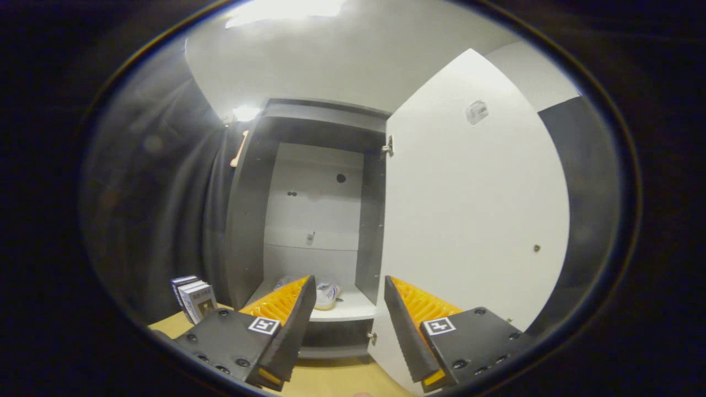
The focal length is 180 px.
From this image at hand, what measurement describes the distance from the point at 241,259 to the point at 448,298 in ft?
1.416

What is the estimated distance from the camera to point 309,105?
16.76 inches

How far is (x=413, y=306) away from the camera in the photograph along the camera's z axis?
0.093 metres

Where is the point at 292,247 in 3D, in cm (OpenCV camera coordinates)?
(-23.2, 17.1, 60.1)

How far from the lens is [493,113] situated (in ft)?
0.495

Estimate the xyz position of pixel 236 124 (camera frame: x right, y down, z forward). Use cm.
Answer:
(-81.8, -62.4, 89.7)

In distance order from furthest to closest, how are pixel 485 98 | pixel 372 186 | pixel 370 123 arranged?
pixel 372 186 > pixel 370 123 > pixel 485 98

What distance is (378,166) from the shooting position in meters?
0.548

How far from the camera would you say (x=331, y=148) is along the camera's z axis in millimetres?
701

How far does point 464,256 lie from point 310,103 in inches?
21.22

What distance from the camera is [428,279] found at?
0.256 metres

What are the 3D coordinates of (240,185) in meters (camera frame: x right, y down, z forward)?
(-0.247, -0.048, 0.321)

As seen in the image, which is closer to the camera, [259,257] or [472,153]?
[472,153]

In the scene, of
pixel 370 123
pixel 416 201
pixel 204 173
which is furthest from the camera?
pixel 204 173

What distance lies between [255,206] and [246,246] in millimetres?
129

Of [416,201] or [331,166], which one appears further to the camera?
[331,166]

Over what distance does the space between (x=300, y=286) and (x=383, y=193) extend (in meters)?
0.394

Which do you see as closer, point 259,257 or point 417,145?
point 417,145

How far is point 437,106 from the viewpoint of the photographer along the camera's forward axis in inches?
10.41

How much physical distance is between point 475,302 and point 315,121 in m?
0.555

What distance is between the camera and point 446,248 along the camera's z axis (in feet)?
0.768

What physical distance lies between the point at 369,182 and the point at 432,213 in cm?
36.9

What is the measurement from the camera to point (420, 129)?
319 mm
